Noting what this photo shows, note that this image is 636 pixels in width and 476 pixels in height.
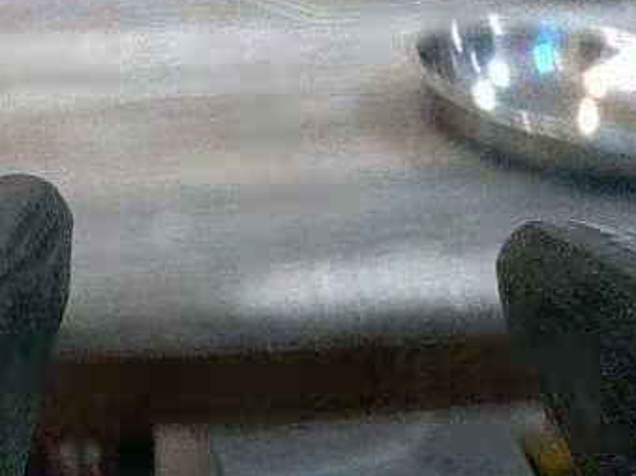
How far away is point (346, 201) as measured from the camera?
0.994ft

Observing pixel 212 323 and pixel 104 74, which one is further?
pixel 104 74

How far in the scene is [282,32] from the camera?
0.47 meters

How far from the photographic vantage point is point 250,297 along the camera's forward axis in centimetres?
24.7

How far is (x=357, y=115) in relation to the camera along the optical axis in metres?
0.37

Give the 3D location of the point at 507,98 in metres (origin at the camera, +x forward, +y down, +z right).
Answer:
(0.394, -0.072, 0.096)

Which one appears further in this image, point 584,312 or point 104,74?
point 104,74

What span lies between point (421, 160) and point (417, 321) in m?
0.10

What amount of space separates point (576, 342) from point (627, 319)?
11mm

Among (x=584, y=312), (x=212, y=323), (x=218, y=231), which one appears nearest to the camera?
(x=584, y=312)

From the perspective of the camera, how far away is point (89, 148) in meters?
0.32

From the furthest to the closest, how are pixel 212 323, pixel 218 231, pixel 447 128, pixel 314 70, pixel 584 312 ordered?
1. pixel 314 70
2. pixel 447 128
3. pixel 218 231
4. pixel 212 323
5. pixel 584 312

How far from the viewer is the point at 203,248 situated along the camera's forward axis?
26.6 cm

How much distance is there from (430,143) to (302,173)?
0.07 m

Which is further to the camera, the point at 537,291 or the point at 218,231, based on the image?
the point at 218,231

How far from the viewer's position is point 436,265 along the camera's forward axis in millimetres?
272

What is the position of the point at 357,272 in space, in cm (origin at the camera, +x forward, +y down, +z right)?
(26.4, 1.1, 1.3)

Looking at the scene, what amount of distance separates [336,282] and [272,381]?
0.133 feet

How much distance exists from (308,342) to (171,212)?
0.07m

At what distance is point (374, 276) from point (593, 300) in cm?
17.8

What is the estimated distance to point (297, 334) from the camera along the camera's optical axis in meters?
0.25

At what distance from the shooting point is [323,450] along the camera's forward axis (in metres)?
0.79

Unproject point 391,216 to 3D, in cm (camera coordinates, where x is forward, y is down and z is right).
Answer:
(29.7, -0.9, 2.8)
